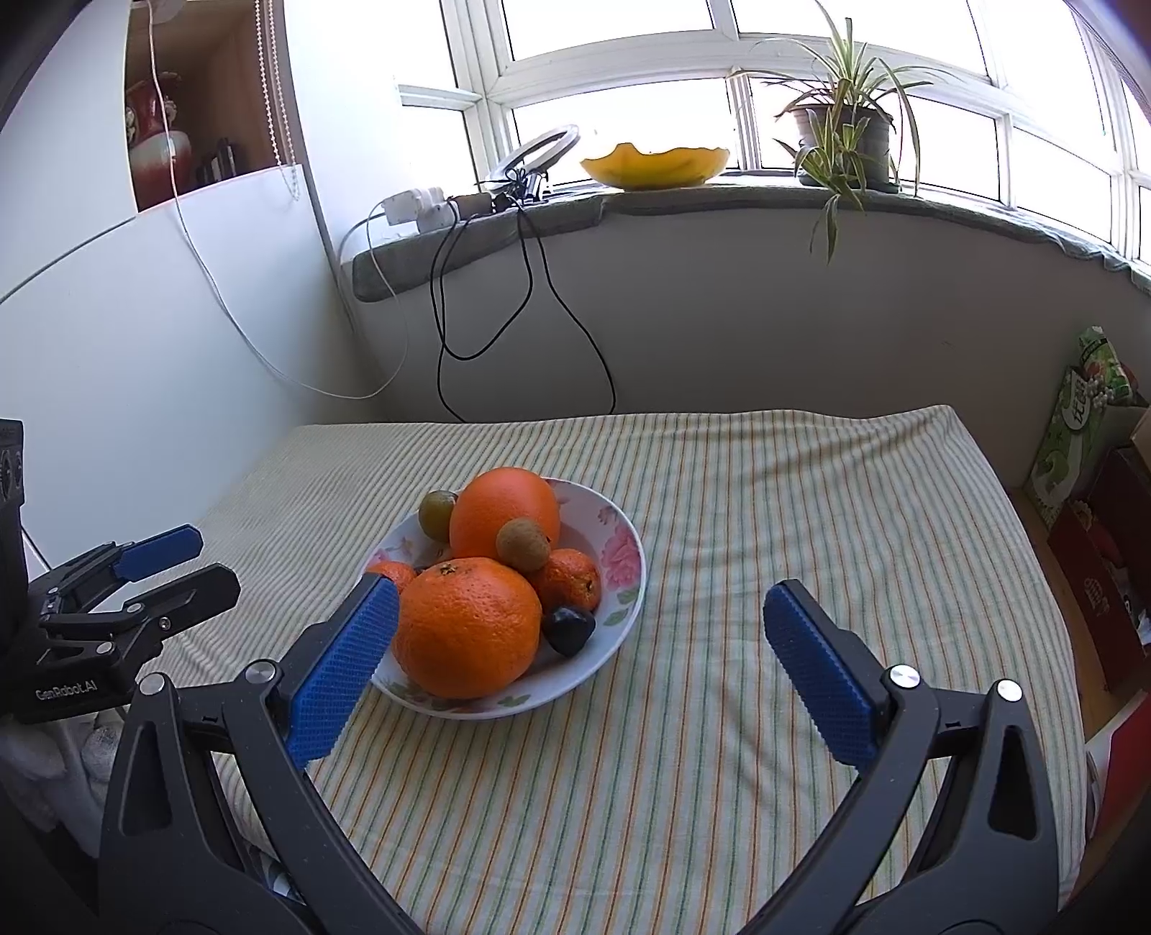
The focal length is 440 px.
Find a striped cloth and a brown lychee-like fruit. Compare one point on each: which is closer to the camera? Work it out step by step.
Striped cloth: at (792, 518), depth ≈ 27.3 cm
Brown lychee-like fruit: at (524, 545), depth ≈ 21.0 cm
Compare the depths: 21.0 < 27.3
Closer to the camera: brown lychee-like fruit
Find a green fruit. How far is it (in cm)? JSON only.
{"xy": [437, 514], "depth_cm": 27.4}
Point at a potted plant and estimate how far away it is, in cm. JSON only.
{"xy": [846, 137], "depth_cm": 28.3}
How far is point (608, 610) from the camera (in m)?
0.222
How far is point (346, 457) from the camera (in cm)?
45.5
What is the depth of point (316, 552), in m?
0.333
